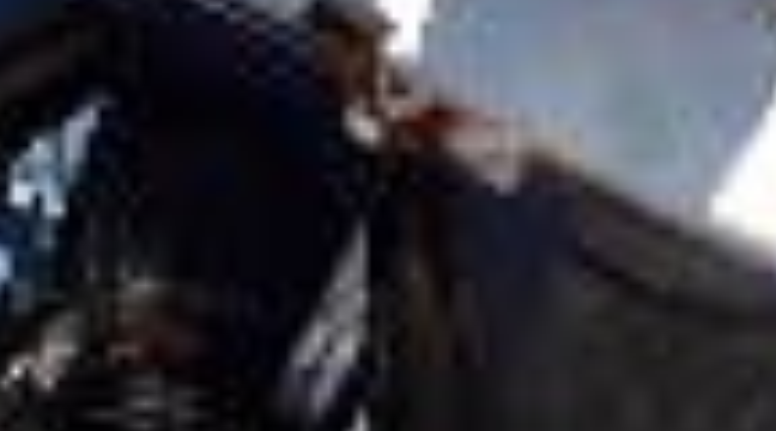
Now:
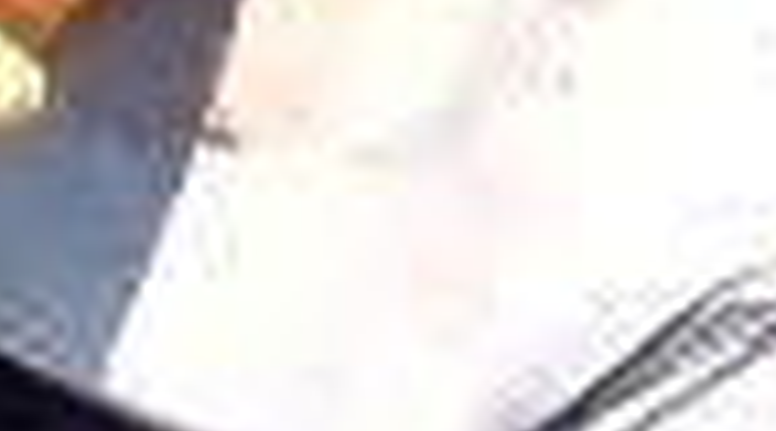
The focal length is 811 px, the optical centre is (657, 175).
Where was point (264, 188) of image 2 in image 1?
out of view
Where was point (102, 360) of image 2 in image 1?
[715, 189]
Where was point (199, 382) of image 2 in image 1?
out of view
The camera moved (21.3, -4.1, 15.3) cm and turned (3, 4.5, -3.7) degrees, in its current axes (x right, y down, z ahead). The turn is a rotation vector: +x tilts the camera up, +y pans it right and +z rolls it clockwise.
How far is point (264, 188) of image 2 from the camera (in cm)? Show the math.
In image 1: out of view, so can't triangulate
Depth by eye: about 27.5 cm
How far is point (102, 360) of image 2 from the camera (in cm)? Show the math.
In image 1: (715, 189)
Lens distortion: too large to triangulate
Depth by eye: about 27.5 cm
